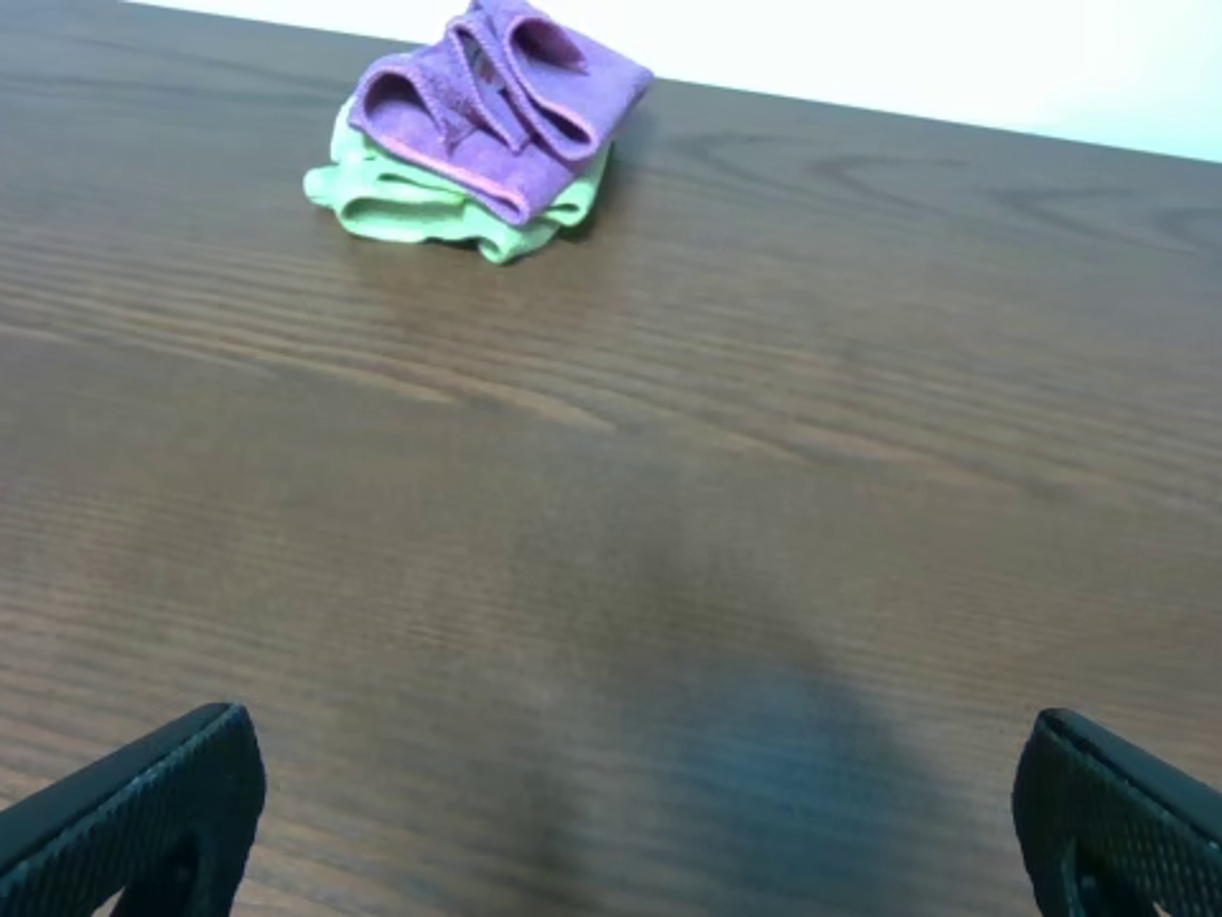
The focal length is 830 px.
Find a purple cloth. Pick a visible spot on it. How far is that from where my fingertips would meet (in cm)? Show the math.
Where the fingertips would meet: at (622, 752), depth ≈ 9.5 cm
Purple cloth: at (500, 105), depth ≈ 36.3 cm
Ahead = object depth - fingertip depth = 36.3 - 9.5 = 26.8 cm
Right of the fingertips ≈ -5.7 cm
Down from the fingertips ≈ -18.9 cm
Total distance = √(ahead² + right² + down²) = √(26.8² + (-5.7)² + (-18.9)²) = 33.3 cm
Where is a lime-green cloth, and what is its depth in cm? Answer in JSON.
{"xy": [398, 205], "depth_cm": 37.8}
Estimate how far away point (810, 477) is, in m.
0.313
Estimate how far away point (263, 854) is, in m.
0.205
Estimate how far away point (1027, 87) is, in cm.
55.7
